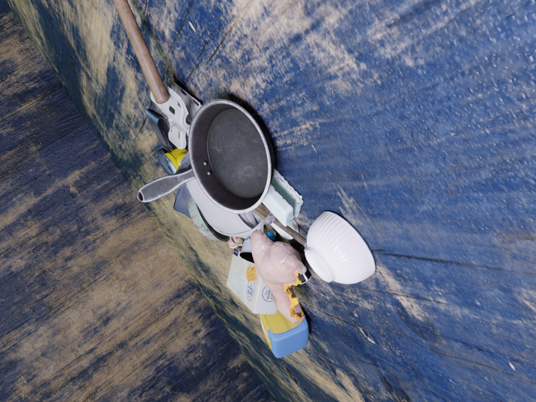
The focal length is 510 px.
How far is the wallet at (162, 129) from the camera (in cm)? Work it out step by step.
Edges: (150, 108), (170, 150)
Actual size ≈ 12.3 cm
Size in the image = √((170 - 150)² + (150 - 108)²) = 47 px
Distance = focal length × actual size / size in the image = 510 × 12.3 / 47 = 133.5 cm
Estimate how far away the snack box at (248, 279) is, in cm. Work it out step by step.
Edges: (234, 251), (272, 314)
Actual size ≈ 17.4 cm
Size in the image = √((272 - 234)² + (314 - 251)²) = 74 px
Distance = focal length × actual size / size in the image = 510 × 17.4 / 74 = 119.9 cm
